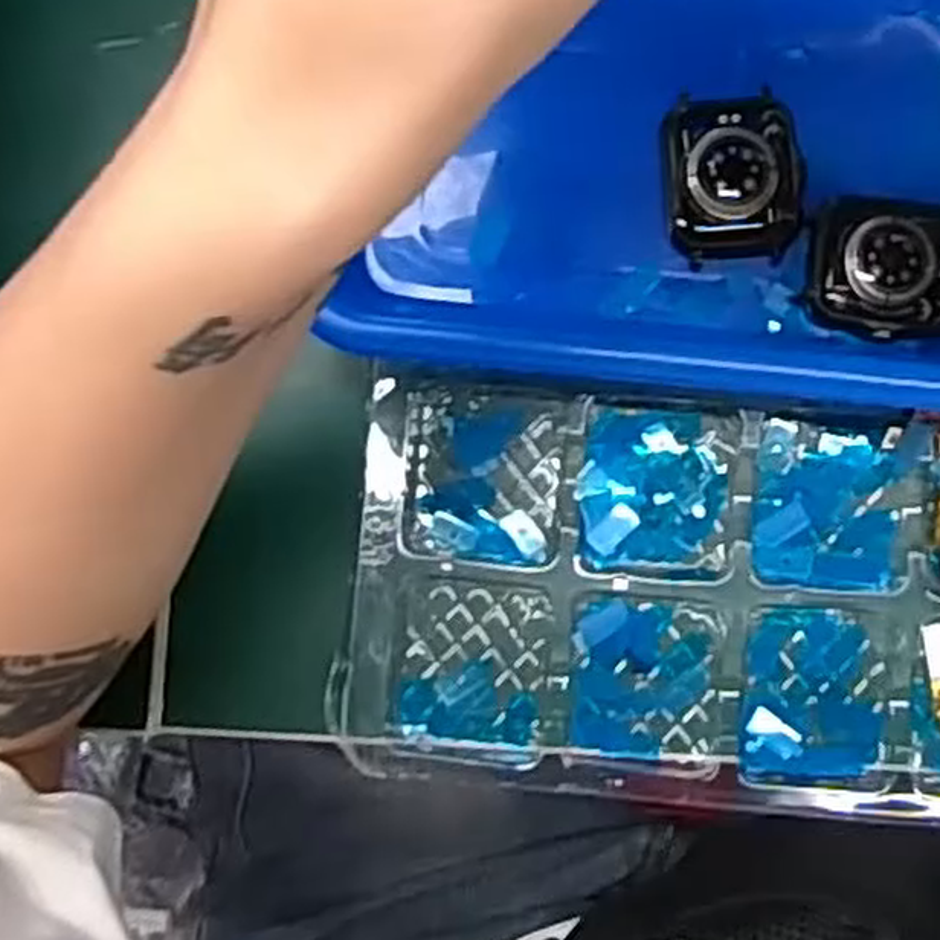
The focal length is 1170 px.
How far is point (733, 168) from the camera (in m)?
0.319
